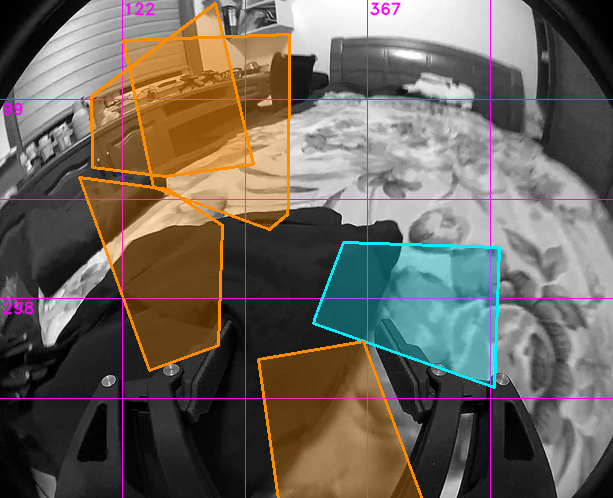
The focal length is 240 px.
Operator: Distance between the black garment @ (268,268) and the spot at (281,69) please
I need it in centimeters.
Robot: The Euclidean distance from the black garment @ (268,268) to the spot at (281,69) measures 146 cm.
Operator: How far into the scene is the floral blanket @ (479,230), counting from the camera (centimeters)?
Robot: Seen from the camera, the floral blanket @ (479,230) lies at a depth of 27 cm.
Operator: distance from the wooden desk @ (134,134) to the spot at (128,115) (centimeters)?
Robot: The spot at (128,115) lies at a distance from the wooden desk @ (134,134) of about 12 cm.
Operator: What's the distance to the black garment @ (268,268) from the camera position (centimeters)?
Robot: The black garment @ (268,268) is at a depth of 17 cm.
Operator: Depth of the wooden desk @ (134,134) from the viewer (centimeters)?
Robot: Along the camera's viewing axis, the wooden desk @ (134,134) is 89 cm out.
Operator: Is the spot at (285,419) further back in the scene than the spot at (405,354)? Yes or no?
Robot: yes
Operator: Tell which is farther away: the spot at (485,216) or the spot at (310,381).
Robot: Ranking the spot at (485,216) and the spot at (310,381) by depth, the farther comes out as the spot at (485,216).
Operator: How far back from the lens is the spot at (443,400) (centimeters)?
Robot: Judging by eye, the spot at (443,400) is 6 cm from the camera.
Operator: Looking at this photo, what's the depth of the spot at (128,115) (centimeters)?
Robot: The spot at (128,115) has a depth from the camera of 80 cm.
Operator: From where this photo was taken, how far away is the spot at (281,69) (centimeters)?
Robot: The camera is separated from the spot at (281,69) by 107 cm.
